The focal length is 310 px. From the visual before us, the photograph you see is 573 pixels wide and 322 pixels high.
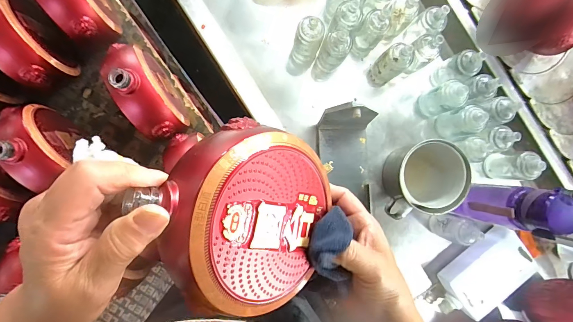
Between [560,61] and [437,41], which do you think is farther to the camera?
[560,61]

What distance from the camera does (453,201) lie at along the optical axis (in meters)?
0.57

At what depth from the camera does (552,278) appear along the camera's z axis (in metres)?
0.68

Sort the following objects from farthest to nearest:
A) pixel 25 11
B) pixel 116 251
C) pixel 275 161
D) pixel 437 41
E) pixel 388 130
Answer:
pixel 388 130 → pixel 437 41 → pixel 25 11 → pixel 275 161 → pixel 116 251

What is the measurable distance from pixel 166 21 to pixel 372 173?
1.16 metres

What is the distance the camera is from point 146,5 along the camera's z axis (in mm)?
1299

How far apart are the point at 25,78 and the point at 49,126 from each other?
69 mm

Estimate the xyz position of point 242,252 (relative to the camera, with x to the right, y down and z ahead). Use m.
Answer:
(-0.029, 0.060, 0.200)

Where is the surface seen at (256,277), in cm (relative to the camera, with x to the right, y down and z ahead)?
(-2.1, 8.0, 21.0)

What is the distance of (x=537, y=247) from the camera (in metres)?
0.68

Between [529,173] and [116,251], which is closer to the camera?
[116,251]

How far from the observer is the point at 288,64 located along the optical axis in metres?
0.68

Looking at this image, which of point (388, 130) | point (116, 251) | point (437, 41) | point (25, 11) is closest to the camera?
point (116, 251)

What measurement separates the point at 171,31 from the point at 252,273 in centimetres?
138.9

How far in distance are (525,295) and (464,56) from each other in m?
0.52

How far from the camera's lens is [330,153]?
640 mm

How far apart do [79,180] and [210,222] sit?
7.2 cm

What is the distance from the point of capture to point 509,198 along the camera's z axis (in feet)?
1.66

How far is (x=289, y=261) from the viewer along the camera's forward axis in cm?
23.1

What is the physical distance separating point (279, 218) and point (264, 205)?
1.9cm

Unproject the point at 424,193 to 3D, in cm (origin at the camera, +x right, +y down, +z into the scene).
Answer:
(28.3, 6.7, 62.8)

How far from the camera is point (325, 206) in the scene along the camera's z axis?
0.26 metres
